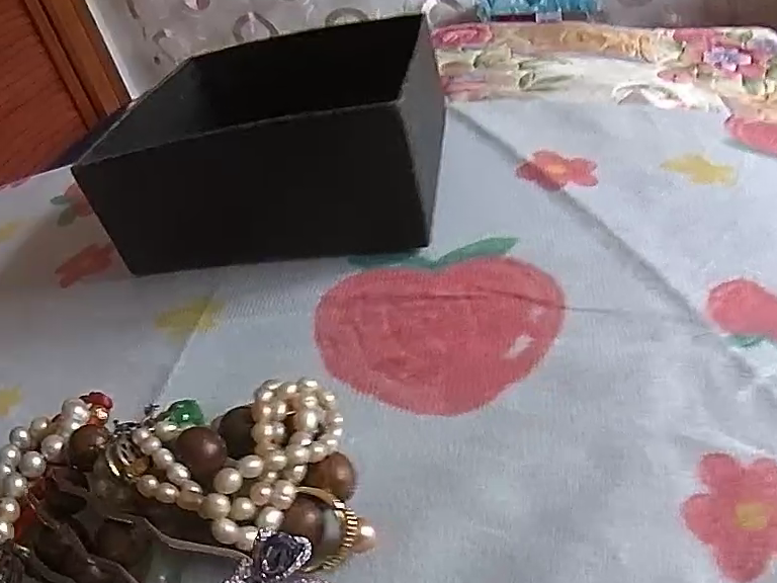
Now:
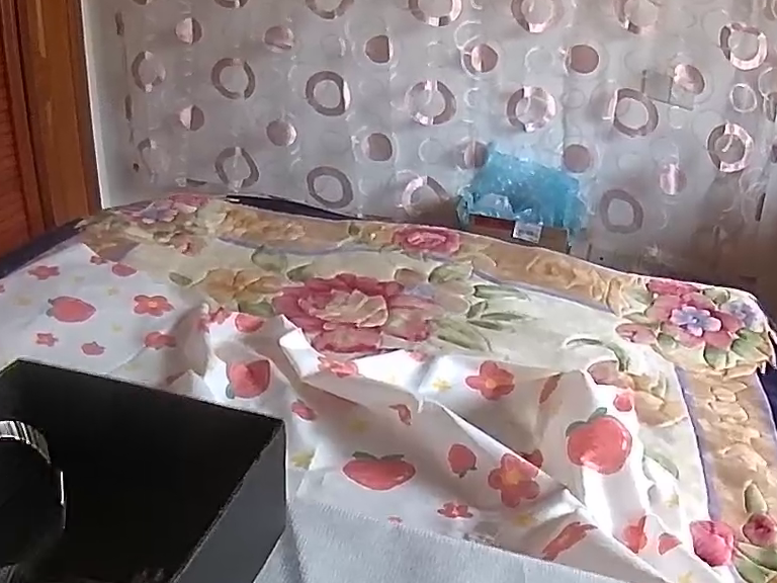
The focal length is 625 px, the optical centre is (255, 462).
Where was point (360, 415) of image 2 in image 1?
hidden
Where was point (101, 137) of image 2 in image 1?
[114, 42]
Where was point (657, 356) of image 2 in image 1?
[701, 91]
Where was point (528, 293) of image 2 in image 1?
[568, 59]
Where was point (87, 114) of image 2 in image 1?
[94, 26]
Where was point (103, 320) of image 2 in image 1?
hidden
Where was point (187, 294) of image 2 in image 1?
hidden
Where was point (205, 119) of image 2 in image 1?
out of view
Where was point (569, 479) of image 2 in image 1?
hidden
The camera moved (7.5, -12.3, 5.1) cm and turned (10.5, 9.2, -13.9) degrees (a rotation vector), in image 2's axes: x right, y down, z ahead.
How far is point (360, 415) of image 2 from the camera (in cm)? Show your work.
Same point in image 1: hidden, so can't triangulate
Estimated depth ≈ 72.6 cm
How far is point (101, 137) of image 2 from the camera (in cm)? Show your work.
Same point in image 1: (114, 42)
Lens distortion: too large to triangulate
Estimated depth ≈ 204.5 cm
